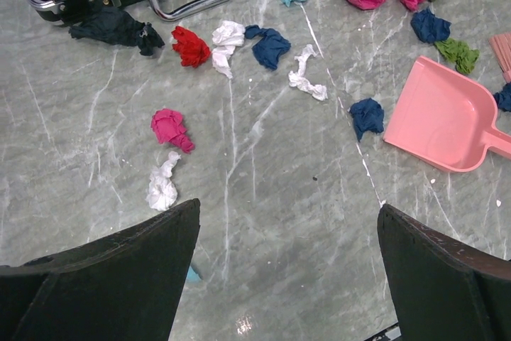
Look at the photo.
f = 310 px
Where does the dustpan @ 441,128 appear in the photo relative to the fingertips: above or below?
above

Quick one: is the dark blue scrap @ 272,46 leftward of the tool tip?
yes

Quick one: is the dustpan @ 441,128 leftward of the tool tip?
no

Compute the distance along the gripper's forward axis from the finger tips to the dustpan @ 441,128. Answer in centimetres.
23.2 cm

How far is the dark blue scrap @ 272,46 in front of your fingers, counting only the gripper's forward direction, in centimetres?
26.2 cm

